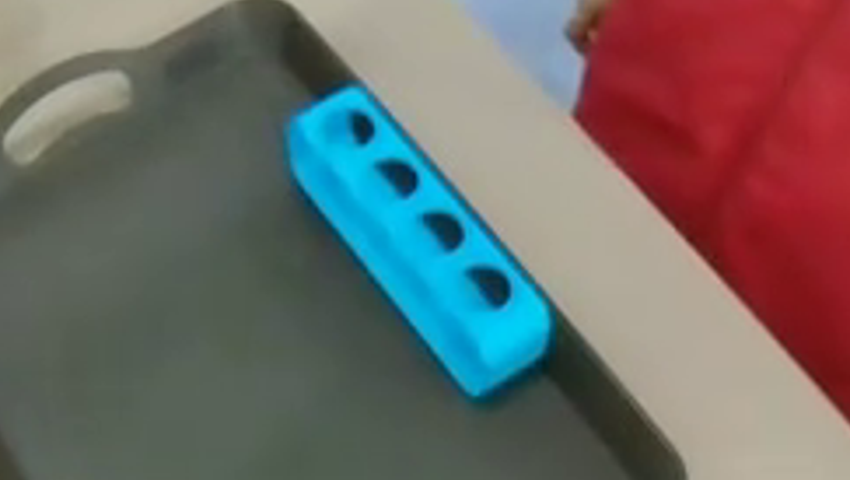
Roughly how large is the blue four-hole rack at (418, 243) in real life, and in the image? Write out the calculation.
True size ≈ 17.7 cm
Opposite edges: (311, 105), (526, 372)
Size in the image = √((526 − 311)² + (372 − 105)²) = 343 px
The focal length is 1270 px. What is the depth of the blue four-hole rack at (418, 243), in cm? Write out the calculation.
Distance = focal length × true size ÷ size in the image = 1270 × 17.7 ÷ 343 = 65.5 cm
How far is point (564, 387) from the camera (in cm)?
63.1
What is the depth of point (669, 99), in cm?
73.7
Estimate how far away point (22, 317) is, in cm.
67.2
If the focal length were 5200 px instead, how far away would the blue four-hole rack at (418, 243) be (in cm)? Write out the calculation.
Distance = focal length × true size ÷ size in the image = 5200 × 17.7 ÷ 343 = 268.3 cm
